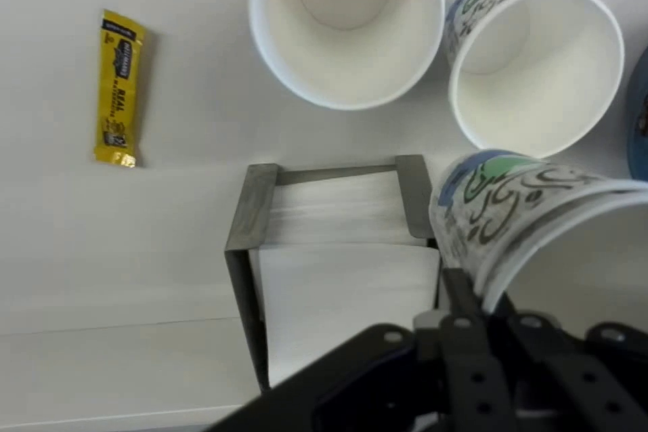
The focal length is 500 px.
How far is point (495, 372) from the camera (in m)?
0.10
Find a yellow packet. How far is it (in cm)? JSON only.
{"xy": [124, 31], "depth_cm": 31.8}
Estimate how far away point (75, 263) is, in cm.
43.3
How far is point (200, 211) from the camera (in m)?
0.41
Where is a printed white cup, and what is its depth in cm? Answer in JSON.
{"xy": [602, 250], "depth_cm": 18.7}
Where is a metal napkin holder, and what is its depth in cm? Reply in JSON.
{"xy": [268, 177], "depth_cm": 37.3}
